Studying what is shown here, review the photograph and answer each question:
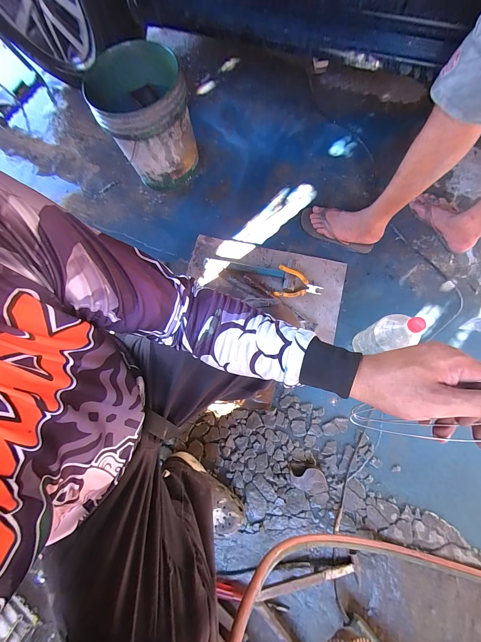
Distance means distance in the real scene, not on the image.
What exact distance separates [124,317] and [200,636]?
1.307 ft

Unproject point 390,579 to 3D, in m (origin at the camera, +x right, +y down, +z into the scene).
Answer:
(0.379, 0.652, 0.659)

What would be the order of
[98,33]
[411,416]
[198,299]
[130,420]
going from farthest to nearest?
[98,33], [130,420], [198,299], [411,416]

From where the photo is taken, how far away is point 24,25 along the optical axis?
1049 mm

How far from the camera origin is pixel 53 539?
369 mm

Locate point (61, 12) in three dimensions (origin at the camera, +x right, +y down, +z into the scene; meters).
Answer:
(-0.636, -1.097, 0.929)

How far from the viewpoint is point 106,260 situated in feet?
0.85

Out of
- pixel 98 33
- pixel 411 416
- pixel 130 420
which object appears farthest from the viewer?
pixel 98 33

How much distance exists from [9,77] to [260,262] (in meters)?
1.52

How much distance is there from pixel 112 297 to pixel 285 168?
104.4 centimetres

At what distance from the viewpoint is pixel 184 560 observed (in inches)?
15.55

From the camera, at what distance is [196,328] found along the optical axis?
333 millimetres

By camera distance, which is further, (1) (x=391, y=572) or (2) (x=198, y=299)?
(1) (x=391, y=572)

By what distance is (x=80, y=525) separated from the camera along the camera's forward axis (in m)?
0.40

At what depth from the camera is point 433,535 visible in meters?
0.68

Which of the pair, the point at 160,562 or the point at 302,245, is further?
the point at 302,245

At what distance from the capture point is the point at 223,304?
0.33 m

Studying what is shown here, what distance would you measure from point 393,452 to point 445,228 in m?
0.74

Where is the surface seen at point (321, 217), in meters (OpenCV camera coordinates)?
(0.283, -0.360, 0.910)

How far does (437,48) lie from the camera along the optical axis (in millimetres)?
757

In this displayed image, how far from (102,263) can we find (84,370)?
121mm

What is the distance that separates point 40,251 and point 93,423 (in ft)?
0.73

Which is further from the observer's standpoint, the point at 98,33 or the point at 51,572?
the point at 98,33
